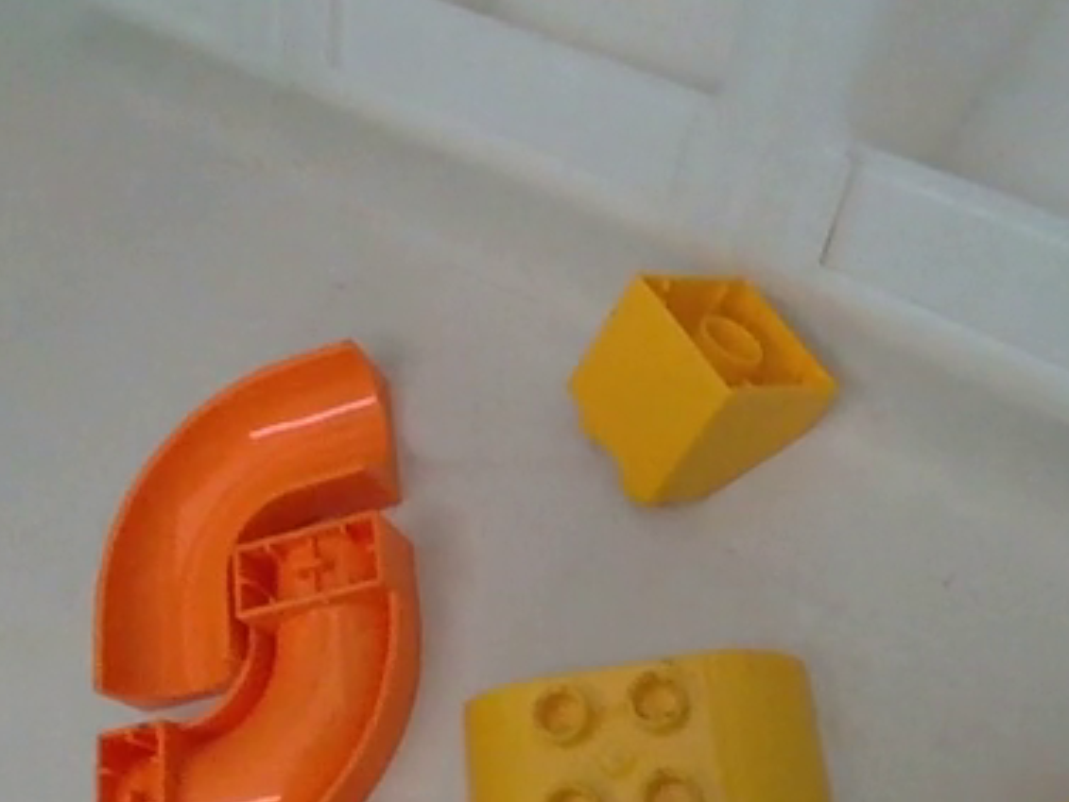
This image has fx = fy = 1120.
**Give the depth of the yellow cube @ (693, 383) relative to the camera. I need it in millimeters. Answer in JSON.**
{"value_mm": 194}

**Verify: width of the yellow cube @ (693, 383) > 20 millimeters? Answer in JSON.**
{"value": true}

